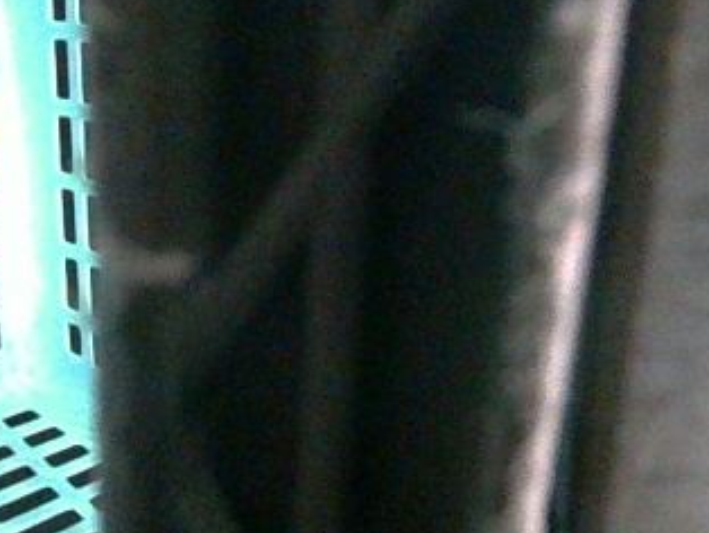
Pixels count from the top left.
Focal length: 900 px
The surface at (59, 502) sits 31 cm from the camera.
Looking through the camera, the surface at (64, 423) is about 35 cm away.
Judging by eye, the surface at (5, 77) is 32 cm from the camera.
The range from the camera to the surface at (5, 367) is 36 cm.
Taking depth into account, the surface at (5, 77) and the surface at (5, 367) are 12 cm apart.
